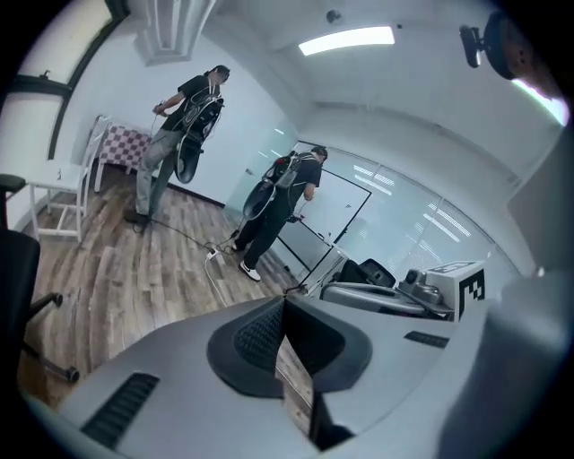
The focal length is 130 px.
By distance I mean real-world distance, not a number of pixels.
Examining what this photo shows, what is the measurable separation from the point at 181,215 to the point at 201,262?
879 mm

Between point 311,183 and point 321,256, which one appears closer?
point 311,183

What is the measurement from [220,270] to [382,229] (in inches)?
84.77

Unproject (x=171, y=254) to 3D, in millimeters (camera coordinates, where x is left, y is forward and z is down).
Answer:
(1045, 1051, 214)

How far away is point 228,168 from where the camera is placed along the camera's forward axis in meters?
2.402

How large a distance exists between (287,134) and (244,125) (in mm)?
1020

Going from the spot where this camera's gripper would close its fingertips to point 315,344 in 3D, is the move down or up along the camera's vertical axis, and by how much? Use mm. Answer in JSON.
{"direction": "down", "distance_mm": 19}

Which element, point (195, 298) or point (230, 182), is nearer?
point (195, 298)

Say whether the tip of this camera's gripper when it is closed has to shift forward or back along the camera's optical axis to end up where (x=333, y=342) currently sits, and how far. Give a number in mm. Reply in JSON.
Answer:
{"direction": "back", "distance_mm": 51}

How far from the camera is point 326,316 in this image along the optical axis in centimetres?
7.2

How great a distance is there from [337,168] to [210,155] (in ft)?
7.567

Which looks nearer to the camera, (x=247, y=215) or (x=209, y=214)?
(x=247, y=215)

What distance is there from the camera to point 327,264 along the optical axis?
1.698 meters

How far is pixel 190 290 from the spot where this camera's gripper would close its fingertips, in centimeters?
116.7

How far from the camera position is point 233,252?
5.787ft

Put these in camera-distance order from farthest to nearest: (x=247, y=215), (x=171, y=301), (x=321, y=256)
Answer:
(x=321, y=256)
(x=247, y=215)
(x=171, y=301)

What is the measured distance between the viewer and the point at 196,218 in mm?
1838

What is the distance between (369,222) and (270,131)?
2537mm

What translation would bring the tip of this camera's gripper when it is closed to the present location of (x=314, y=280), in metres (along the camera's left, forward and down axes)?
(-0.416, 1.667, 0.618)

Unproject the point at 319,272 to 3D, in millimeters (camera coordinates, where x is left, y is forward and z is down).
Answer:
(-486, 1743, 560)

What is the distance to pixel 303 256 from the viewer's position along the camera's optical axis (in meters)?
1.906

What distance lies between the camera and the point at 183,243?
126.5 centimetres

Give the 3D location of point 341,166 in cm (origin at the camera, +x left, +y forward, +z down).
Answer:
(-104.4, 220.5, -118.1)

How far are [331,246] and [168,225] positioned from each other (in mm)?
2014

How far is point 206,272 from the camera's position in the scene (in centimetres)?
117.3

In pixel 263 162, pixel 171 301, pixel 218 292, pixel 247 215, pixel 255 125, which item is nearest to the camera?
pixel 171 301

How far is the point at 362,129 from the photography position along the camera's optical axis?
2.000 m
